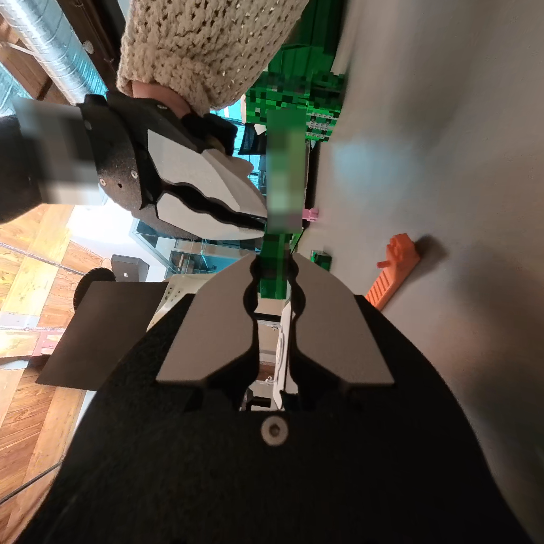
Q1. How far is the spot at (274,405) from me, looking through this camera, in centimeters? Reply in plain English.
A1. Somewhere near 57.2 centimetres.

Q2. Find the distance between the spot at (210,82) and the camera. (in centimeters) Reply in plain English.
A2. Around 20.5 centimetres.

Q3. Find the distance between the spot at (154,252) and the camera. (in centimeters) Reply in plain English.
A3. 347.0 centimetres.

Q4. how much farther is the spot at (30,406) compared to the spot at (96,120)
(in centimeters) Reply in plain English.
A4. It's 279.6 centimetres deeper.

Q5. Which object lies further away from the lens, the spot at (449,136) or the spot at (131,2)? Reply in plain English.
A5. The spot at (131,2) is deeper.

